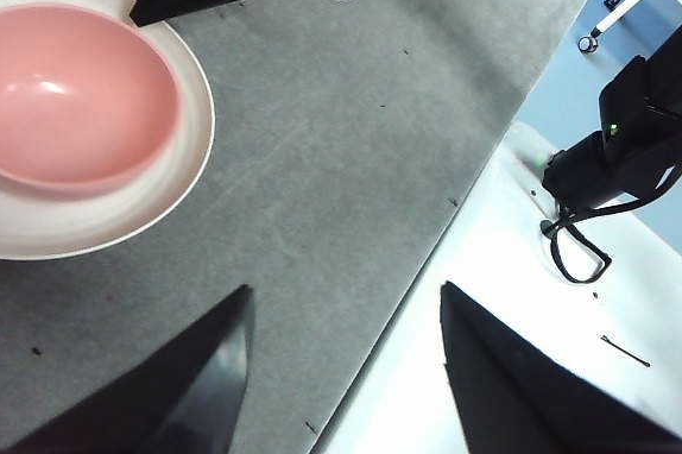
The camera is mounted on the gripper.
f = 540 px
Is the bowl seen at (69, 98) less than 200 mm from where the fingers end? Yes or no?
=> No.
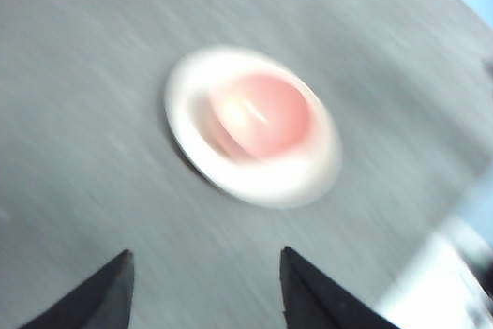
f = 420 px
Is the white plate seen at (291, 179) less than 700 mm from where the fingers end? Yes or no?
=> Yes.
